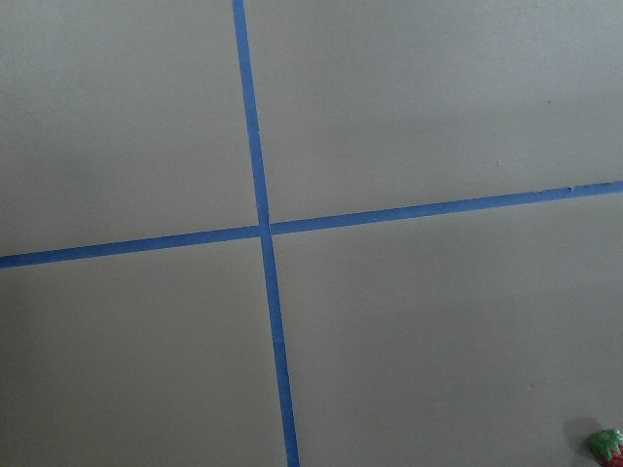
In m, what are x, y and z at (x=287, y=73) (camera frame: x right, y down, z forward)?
(-0.021, -0.140, 0.390)

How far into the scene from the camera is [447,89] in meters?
0.393

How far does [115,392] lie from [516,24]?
1.526 feet

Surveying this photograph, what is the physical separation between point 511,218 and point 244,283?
23.4 centimetres

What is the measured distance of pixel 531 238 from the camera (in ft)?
1.272

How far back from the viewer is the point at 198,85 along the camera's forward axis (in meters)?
0.387

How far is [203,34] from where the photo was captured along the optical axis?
0.390 metres

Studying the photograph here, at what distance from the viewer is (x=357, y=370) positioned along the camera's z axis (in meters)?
0.377

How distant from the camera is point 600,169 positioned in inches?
15.46

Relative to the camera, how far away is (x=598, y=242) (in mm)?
389

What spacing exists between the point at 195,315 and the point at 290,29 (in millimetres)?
258

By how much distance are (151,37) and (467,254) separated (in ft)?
1.077

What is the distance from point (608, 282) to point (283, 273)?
10.97 inches

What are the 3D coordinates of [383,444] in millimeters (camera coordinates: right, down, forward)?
(59, 172, 374)

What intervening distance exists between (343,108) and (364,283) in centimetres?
15.1

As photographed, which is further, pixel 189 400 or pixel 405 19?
pixel 405 19

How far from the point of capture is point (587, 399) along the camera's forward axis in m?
0.381

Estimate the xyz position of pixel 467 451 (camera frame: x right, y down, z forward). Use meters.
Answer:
(0.129, 0.179, 0.376)

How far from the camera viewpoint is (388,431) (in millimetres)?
375
